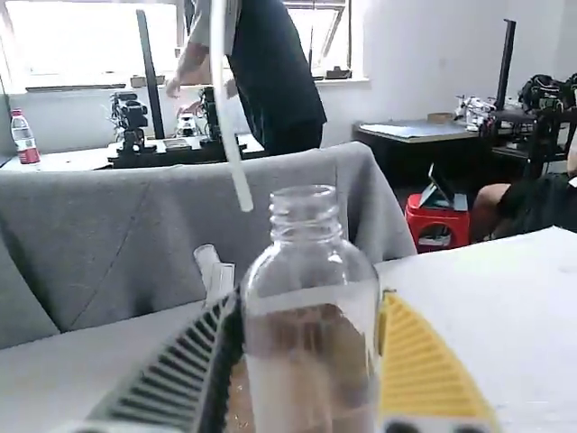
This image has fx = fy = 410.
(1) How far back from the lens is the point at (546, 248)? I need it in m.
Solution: 0.65 m.
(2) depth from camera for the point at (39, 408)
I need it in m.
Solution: 0.38 m.
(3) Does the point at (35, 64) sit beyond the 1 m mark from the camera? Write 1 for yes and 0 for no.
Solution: 1
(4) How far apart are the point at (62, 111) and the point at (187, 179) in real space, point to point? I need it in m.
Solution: 1.70 m.
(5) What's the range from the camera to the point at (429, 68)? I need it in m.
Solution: 2.55 m.
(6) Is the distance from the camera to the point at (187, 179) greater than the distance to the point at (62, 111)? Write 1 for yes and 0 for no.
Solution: 0
